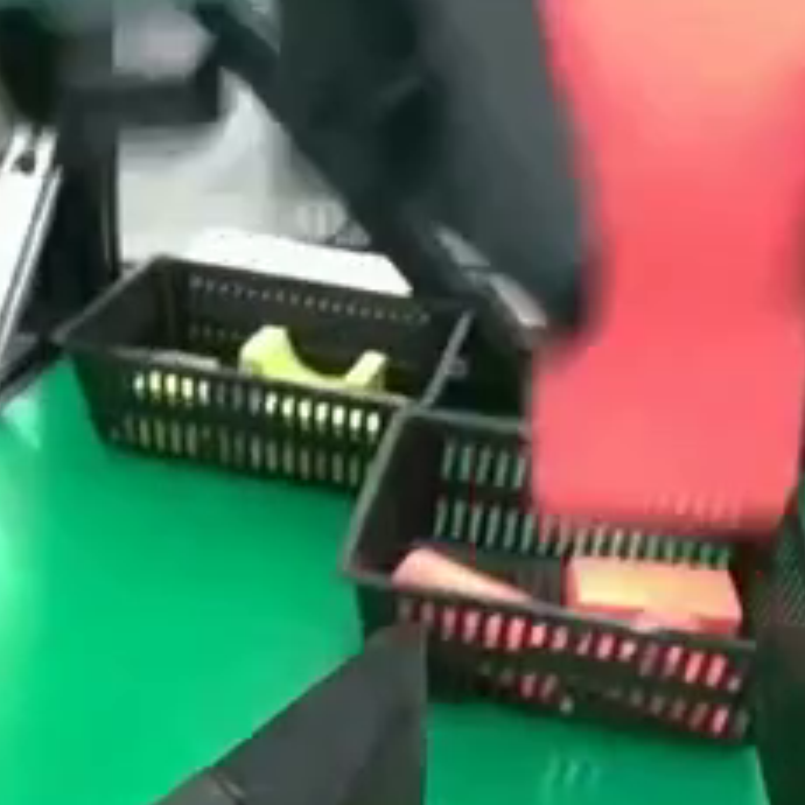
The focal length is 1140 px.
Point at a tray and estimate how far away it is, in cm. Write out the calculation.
Position in the image: (176, 407)
Edges: (61, 337), (412, 401)
Size in pixels = √((412 - 61)² + (401 - 337)²) = 357 px
Real size ≈ 13.9 cm
Depth = focal length × real size / size in pixels = 1140 × 13.9 / 357 = 44.4 cm
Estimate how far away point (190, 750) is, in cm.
32.9
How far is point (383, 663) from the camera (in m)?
0.095
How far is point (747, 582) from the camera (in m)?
0.407
